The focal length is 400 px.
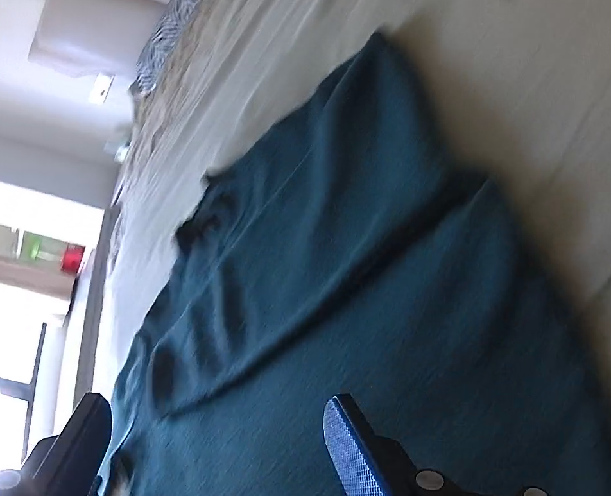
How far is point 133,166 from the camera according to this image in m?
1.365

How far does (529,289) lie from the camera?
15.9cm

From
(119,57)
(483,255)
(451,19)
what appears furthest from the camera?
(119,57)

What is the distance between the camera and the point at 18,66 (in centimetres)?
172.8

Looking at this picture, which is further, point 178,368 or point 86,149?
point 86,149

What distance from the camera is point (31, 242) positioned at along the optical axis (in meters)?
2.347

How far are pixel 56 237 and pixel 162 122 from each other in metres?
1.683

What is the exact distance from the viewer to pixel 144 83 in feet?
5.309

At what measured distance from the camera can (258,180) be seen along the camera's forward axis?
1.364 feet

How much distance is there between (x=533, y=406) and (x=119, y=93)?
7.882 feet

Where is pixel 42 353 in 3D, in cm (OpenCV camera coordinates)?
(-186.0, 72.2, 235.6)

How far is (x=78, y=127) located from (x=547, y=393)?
8.630 ft

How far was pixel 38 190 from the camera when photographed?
2008 millimetres

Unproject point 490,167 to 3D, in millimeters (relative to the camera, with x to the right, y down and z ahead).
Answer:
(100, -45, 197)

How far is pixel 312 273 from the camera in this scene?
28.9 centimetres

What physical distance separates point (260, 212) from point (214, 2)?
107.6 cm

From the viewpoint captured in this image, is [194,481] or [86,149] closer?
[194,481]
